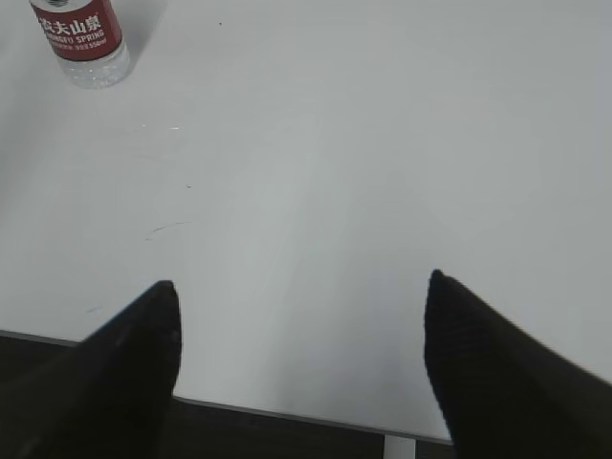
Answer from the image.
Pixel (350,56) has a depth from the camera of 0.487 metres.
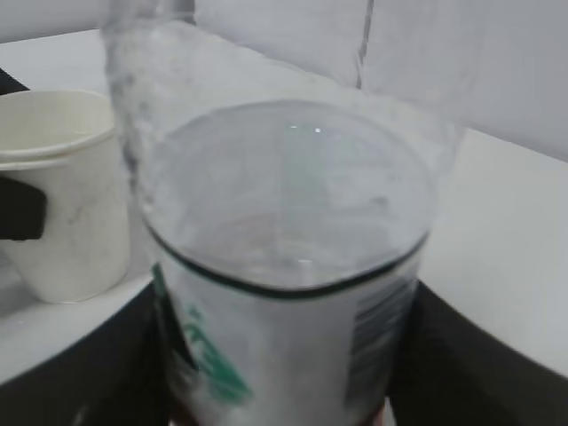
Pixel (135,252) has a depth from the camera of 0.258 metres.
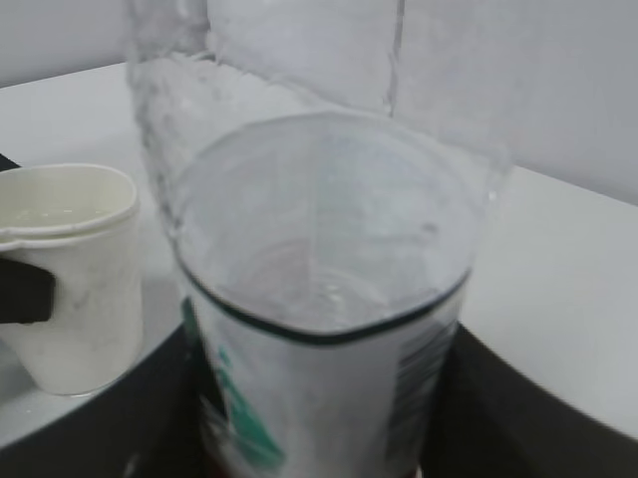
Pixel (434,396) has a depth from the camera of 0.095 metres.
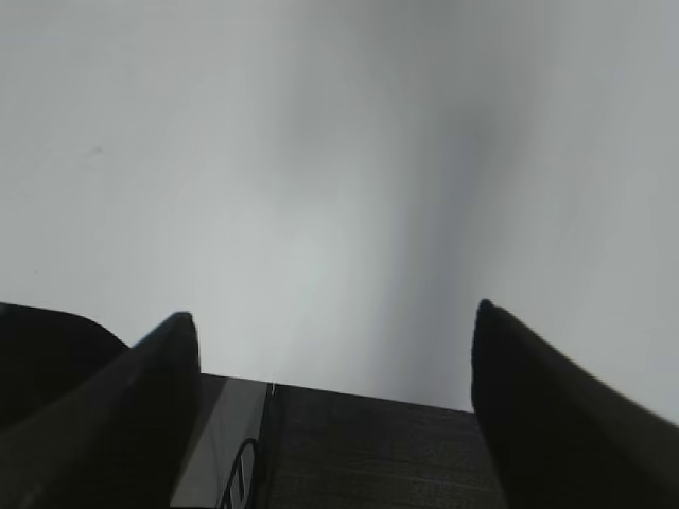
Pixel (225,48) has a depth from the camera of 0.274 metres.
